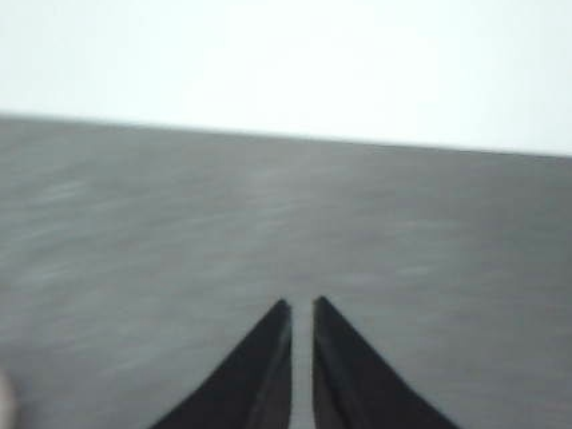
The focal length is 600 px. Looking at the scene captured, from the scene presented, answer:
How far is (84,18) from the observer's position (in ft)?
2.645

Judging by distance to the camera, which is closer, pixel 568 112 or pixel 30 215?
pixel 30 215

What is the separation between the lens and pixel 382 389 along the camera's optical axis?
8.6cm

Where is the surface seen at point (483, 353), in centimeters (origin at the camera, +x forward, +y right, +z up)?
(43.4, 14.0, -9.8)

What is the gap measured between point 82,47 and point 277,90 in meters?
0.285

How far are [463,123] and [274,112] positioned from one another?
0.242 meters

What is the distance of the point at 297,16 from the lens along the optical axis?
71.9 centimetres

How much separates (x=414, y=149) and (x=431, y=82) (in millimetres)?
88

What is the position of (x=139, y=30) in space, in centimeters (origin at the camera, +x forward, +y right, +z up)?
(79.1, -19.4, 24.5)

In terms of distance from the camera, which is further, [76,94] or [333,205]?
[76,94]

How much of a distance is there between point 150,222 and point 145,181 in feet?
0.323

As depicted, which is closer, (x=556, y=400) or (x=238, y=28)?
(x=556, y=400)

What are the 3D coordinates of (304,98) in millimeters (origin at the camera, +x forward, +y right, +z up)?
(768, 23, 150)

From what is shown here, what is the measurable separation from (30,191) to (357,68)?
16.10 inches

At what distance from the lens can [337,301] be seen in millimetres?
493

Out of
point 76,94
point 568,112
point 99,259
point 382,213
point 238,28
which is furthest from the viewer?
point 76,94

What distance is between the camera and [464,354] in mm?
433

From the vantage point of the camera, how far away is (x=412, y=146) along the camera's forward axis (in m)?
0.761

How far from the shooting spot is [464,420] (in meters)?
0.383

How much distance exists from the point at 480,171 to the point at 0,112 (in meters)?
0.710

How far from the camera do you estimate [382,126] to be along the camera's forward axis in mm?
756

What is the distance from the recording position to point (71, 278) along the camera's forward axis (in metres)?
0.537

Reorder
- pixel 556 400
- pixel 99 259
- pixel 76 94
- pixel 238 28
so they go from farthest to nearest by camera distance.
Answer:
pixel 76 94 → pixel 238 28 → pixel 99 259 → pixel 556 400
